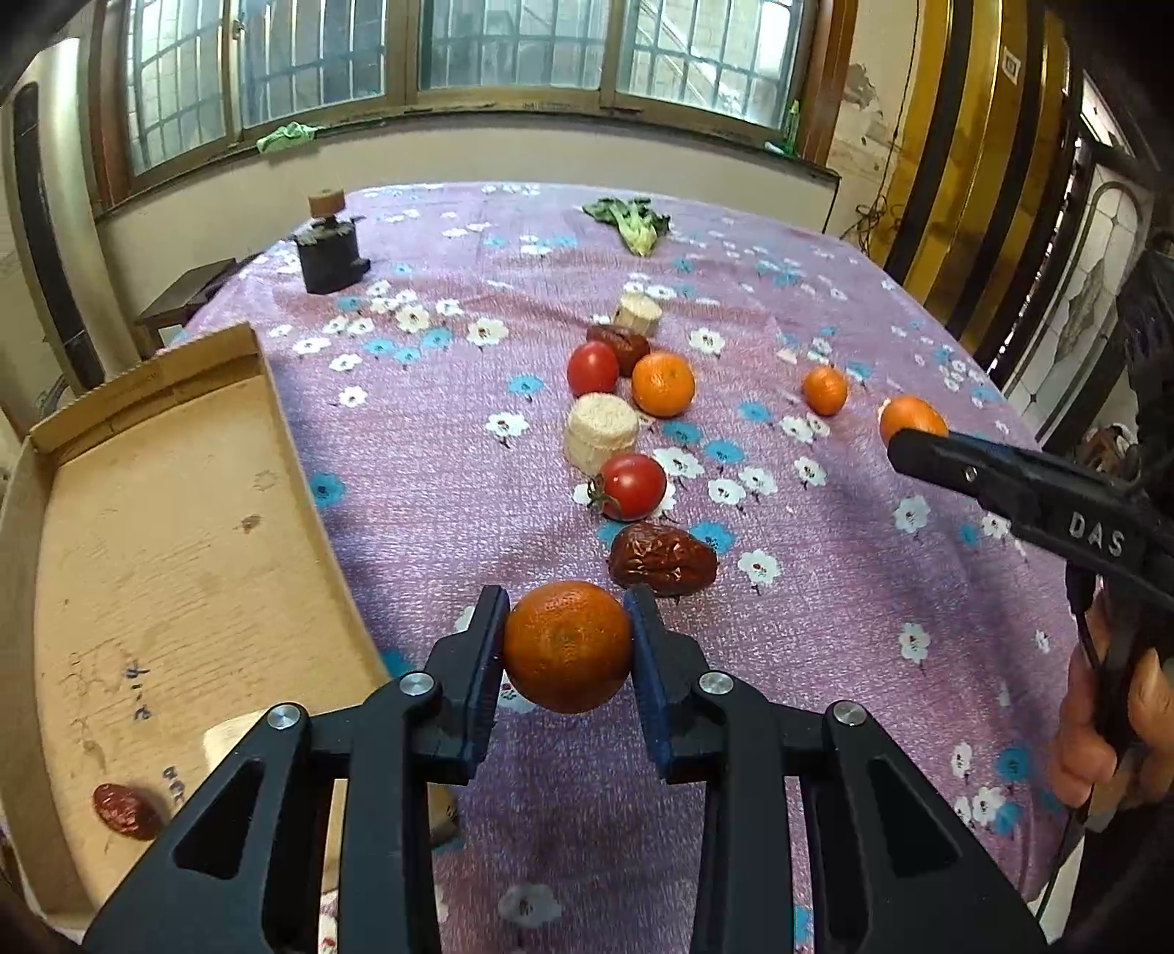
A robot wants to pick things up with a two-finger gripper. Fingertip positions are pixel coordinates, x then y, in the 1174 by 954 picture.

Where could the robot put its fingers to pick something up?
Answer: [[788, 379], [852, 420]]

